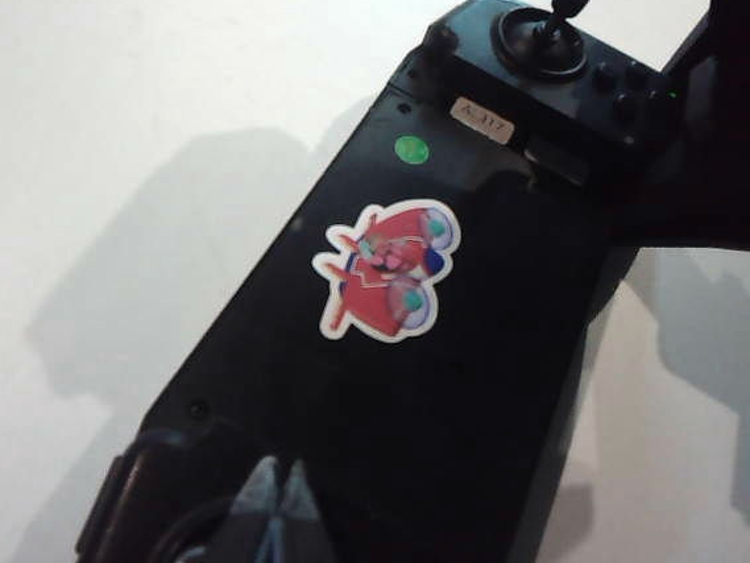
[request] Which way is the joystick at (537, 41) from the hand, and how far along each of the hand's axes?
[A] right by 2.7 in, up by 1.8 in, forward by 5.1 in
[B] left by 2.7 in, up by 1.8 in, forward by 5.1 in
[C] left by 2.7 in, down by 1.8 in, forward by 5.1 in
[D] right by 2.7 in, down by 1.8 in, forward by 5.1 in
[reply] A
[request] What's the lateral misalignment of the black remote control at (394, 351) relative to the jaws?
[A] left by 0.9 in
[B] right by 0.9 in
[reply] B
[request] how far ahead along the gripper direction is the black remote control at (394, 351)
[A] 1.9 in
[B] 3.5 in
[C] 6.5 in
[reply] A
